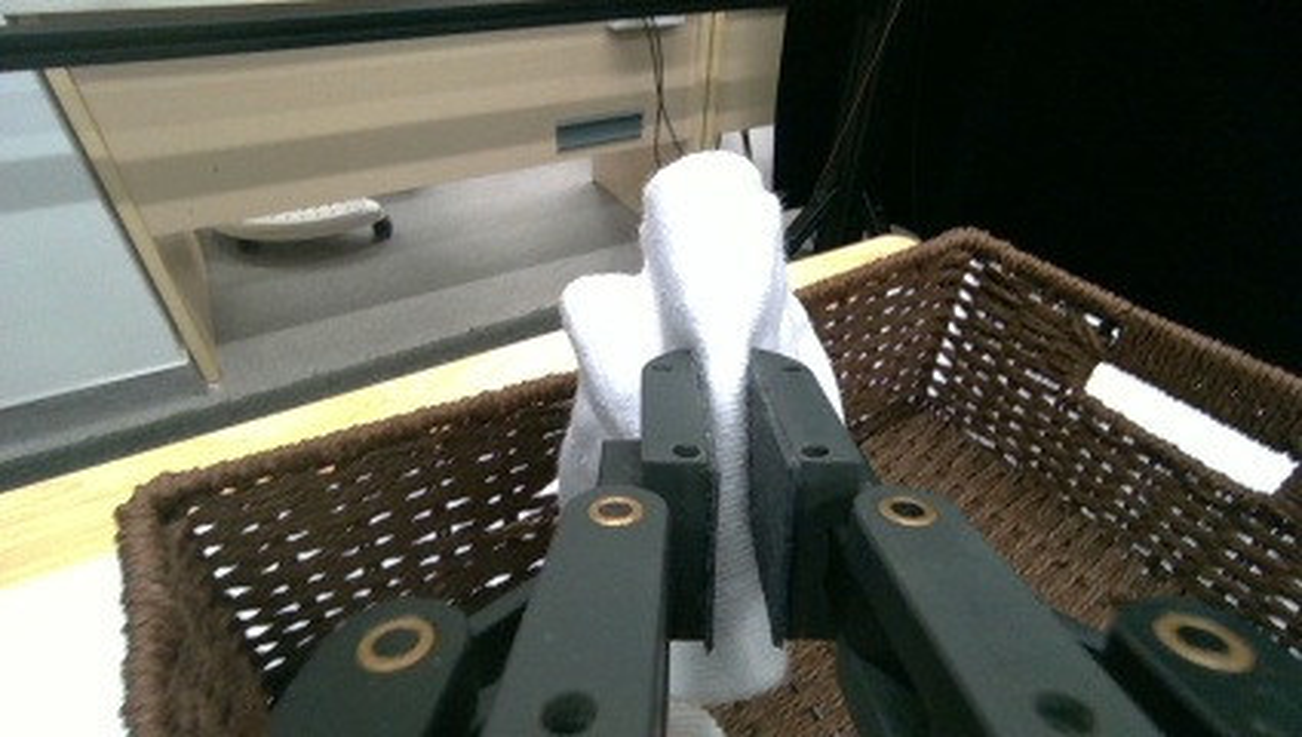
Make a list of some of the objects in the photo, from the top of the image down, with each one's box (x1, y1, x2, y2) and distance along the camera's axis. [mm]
beige desk: [46, 9, 783, 381]; 1126 mm
brown wicker basket: [120, 230, 1302, 734]; 377 mm

